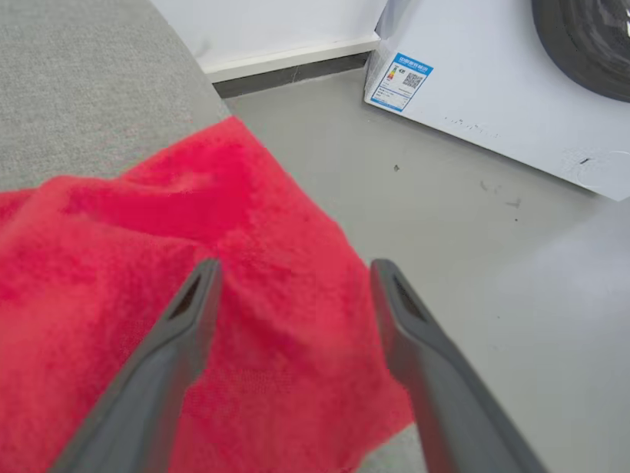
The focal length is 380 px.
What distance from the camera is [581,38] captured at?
52.2 cm

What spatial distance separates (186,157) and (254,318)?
7.2 cm

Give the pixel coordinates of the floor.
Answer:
[568, 321]

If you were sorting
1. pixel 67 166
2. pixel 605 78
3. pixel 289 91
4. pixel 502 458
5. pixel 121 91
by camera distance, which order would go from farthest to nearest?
pixel 289 91, pixel 605 78, pixel 121 91, pixel 67 166, pixel 502 458

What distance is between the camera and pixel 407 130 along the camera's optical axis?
821mm

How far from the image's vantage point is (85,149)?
16.4cm

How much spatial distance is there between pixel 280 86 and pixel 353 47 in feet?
0.554

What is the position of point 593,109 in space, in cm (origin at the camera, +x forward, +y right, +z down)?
(66.1, 47.3, -21.6)

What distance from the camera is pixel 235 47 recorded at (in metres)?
0.623

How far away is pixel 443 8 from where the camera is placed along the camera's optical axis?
0.571 meters

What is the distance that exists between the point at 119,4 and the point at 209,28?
37.6 cm

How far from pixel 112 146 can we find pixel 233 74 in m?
0.561

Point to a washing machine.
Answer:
[491, 114]

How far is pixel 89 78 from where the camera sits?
0.609 ft

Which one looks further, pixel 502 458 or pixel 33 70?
pixel 33 70

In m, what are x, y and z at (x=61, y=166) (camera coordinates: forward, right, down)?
(0.155, -0.110, -0.031)

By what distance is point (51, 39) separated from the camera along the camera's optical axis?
0.190 metres

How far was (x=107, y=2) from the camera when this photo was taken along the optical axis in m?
0.228

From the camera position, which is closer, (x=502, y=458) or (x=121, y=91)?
(x=502, y=458)
